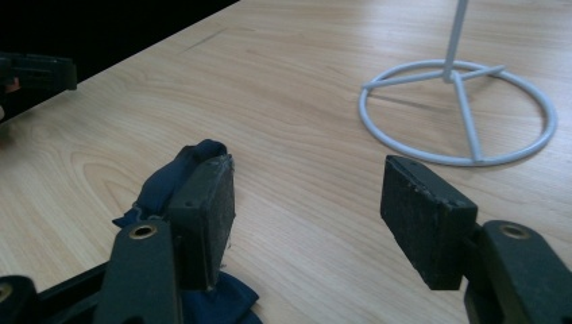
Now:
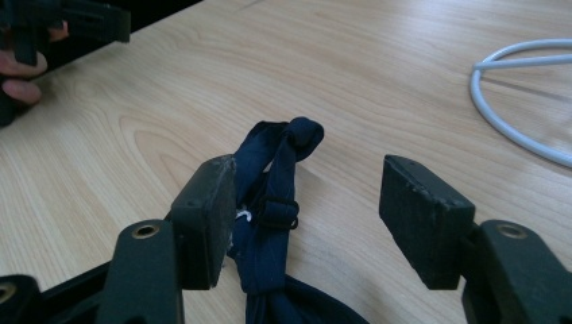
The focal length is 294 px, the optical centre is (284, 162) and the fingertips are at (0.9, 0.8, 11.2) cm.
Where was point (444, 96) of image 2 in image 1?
[339, 112]
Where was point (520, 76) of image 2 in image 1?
[398, 91]
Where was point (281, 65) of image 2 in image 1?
[212, 97]
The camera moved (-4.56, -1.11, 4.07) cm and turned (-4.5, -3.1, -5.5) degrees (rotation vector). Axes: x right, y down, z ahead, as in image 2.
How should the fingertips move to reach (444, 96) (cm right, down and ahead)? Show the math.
Match in image 1: (339, 112)
Lens distortion: small
With the camera's turn undone = (339, 112) rotated by (4.5, 3.1, 5.5) degrees = (362, 94)
Disparity in x = 362 - 444 = -82 px
Pixels from centre = 362 - 284 = 78 px
Depth = (focal length · move right - pixels from centre · move ahead) / disparity = (294 · (-4.56) - 78 · 4.07) / (-82) = (-1340.64 - 317.46) / (-82) = -1658.1 / (-82) = 20.2 cm
Right of the camera = (x - centre x) · depth / focal length = (444 - 284) · 20.2 / 294 = 11.0 cm
Down from the camera = (y - centre y) · depth / focal length = (96 - 162) · 20.2 / 294 = -4.5 cm
Offset = (right, down, depth) - fingertips = (11.0, -4.5, 20.2) - (0.9, 0.8, 11.2) = (10.1, -5.3, 9.0) cm
Between the fingers? no
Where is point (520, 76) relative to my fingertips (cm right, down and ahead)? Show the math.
Match in image 1: (398, 91)
Lens distortion: small
With the camera's turn undone = (398, 91) rotated by (4.5, 3.1, 5.5) degrees = (427, 77)
Disparity in x = 427 - 520 = -93 px
Pixels from centre = 427 - 284 = 143 px
Depth = (focal length · move right - pixels from centre · move ahead) / disparity = (294 · (-4.56) - 143 · 4.07) / (-93) = (-1340.64 - 582.01) / (-93) = -1922.65 / (-93) = 20.7 cm
Right of the camera ≈ 16.8 cm
Down from the camera ≈ -6.1 cm
Offset = (right, down, depth) - fingertips = (16.8, -6.1, 20.7) - (0.9, 0.8, 11.2) = (15.9, -6.9, 9.5) cm
Between the fingers? no
